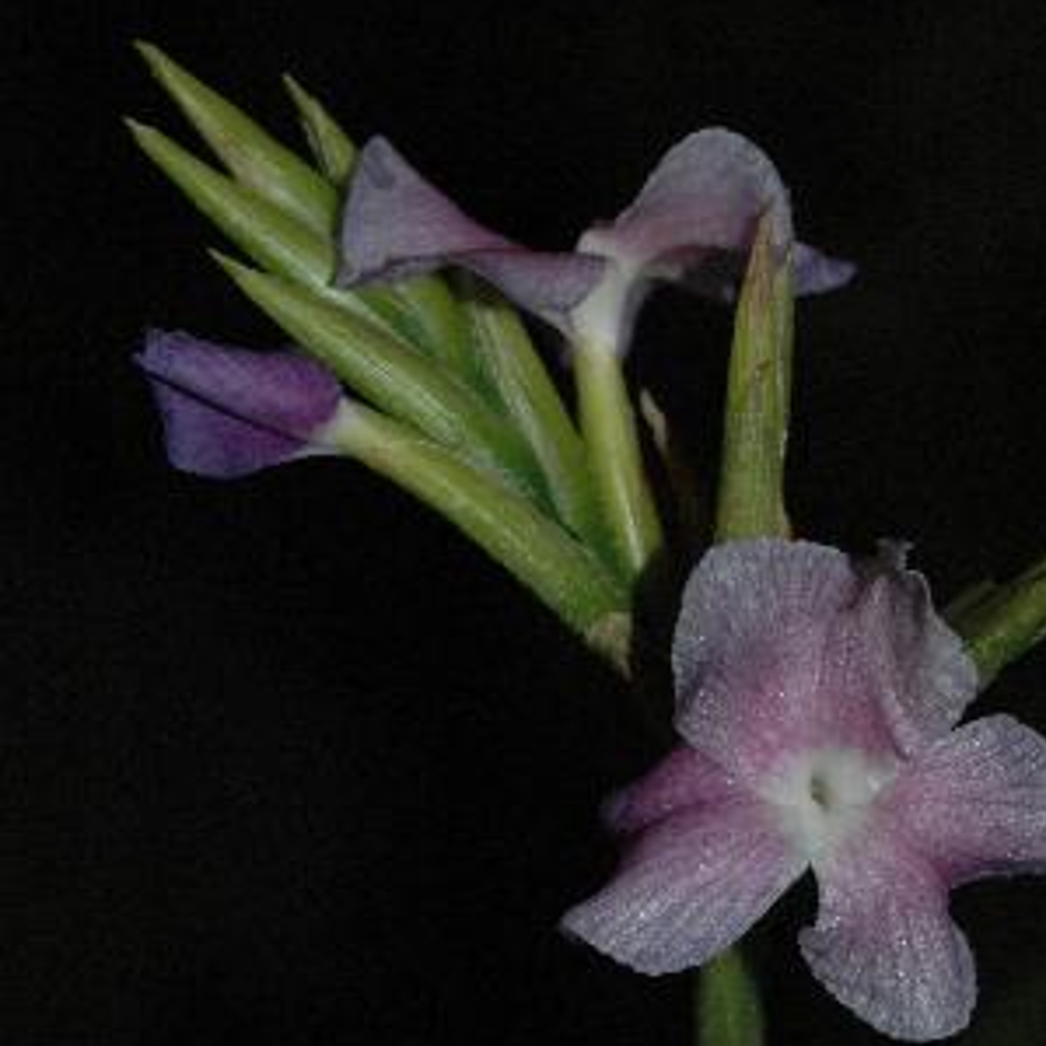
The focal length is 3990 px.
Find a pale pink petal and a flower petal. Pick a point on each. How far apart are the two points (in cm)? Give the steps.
Pale pink petal: at (687, 886), depth ≈ 16.0 cm
Flower petal: at (446, 239), depth ≈ 17.1 cm
Difference in the image plane ≈ 2.9 cm
Depth difference = 17.1 − 16.0 = 1.1 cm
Total distance = √(difference in the image plane² + depth difference²) = √(2.9² + 1.1²) = 3.1 cm
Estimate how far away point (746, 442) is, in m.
0.16
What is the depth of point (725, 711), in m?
0.16
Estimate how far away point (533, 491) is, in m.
0.18
